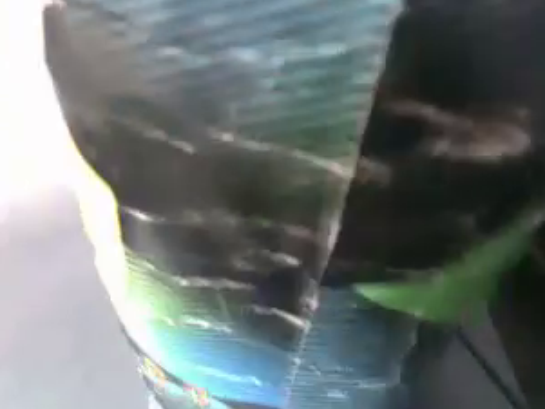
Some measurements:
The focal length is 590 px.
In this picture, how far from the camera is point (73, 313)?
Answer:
Maybe 20.0 centimeters.
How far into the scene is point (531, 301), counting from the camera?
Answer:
Roughly 10.2 centimeters.
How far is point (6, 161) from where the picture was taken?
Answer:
Looks like 23.6 centimeters.
